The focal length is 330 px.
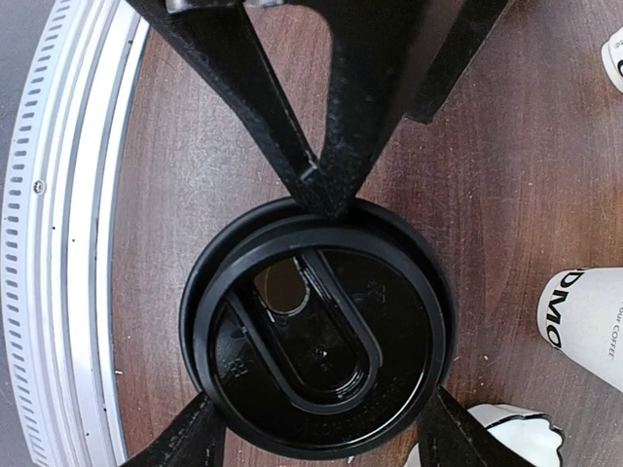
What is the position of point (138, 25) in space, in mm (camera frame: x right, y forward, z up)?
(-141, 200, 162)

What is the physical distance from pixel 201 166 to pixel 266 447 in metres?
0.170

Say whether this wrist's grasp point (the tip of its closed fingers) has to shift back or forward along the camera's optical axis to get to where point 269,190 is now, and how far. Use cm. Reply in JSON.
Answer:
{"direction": "forward", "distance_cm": 11.0}

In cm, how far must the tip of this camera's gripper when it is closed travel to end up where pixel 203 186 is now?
15.6

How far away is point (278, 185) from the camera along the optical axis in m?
0.203

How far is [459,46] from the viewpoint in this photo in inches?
3.61

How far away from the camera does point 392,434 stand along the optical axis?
0.088 meters

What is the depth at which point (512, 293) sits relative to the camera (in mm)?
206

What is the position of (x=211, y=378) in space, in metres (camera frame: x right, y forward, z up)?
(-0.028, 0.080, -0.040)

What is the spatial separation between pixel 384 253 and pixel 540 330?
209 millimetres

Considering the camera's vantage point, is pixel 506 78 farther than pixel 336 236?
Yes

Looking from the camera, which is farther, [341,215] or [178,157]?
[178,157]

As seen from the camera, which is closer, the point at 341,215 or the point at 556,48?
the point at 341,215

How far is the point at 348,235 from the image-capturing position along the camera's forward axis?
8.2 cm

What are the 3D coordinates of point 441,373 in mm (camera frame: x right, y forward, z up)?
(37, 86, -42)

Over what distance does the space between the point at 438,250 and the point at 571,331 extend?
0.359 ft

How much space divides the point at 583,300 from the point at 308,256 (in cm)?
19.2

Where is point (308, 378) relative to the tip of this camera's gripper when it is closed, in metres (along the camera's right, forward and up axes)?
(-0.004, -0.008, 0.014)

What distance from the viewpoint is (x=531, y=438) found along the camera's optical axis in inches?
6.40

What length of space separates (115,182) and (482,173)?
0.254m

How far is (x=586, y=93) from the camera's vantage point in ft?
0.681

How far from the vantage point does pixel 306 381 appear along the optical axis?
0.084 metres

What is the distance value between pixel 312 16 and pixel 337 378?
0.229m

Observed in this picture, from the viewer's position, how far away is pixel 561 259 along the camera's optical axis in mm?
207

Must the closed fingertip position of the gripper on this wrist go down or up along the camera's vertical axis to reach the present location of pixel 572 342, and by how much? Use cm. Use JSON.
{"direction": "down", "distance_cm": 1.9}
